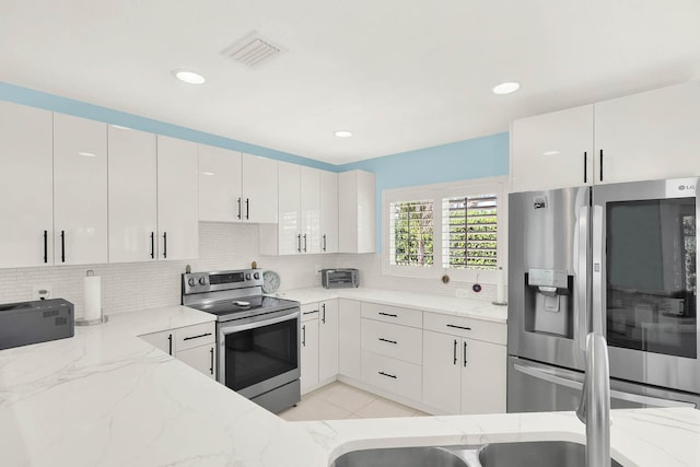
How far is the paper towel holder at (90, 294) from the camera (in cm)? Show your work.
Endpoints: (92, 270), (92, 325)
Real size ≈ 36.3 cm
Size in the image = 325 - 270 = 55 px
Focal length ≈ 350 px
Depth = focal length * real size / size in the image = 350 * 36.3 / 55 = 231.0 cm
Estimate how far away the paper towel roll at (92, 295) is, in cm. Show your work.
Endpoints: (92, 275), (92, 320)
Real size ≈ 29.7 cm
Size in the image = 320 - 275 = 45 px
Depth = focal length * real size / size in the image = 350 * 29.7 / 45 = 231.0 cm
